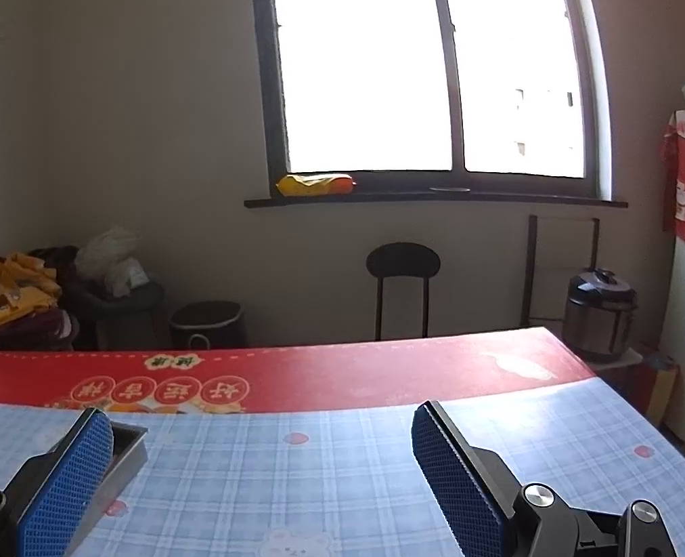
**Question:** If I'm looking through this camera, how far away is the spot at (560, 311), in cm? Digits only.
**Answer:** 156

**Question:** I need the actual distance from the spot at (306, 416) to the spot at (602, 444), not the on-screen one. I need it in cm. Digits only.
**Answer:** 39

**Question:** The spot at (306, 416) or the spot at (315, 72): which one is farther away from the camera?
**Answer:** spot at (315, 72)

**Question:** Please tell me whether the spot at (384, 27) or the spot at (602, 444) is farther from the camera.
**Answer:** spot at (384, 27)

**Question:** How far do you reckon the spot at (361, 195) is from the spot at (560, 311), in cm? Digits only.
**Answer:** 96

**Question:** Can you tell how far the spot at (361, 195) is from the camera, in cm? Digits only.
**Answer:** 136

**Question:** What's the depth of the spot at (298, 8) in this frame, in cm? Digits only.
**Answer:** 132

**Question:** Please compute the straight-line distance between the spot at (315, 72) and the spot at (384, 27). I need it in cm. Digits only.
**Answer:** 33

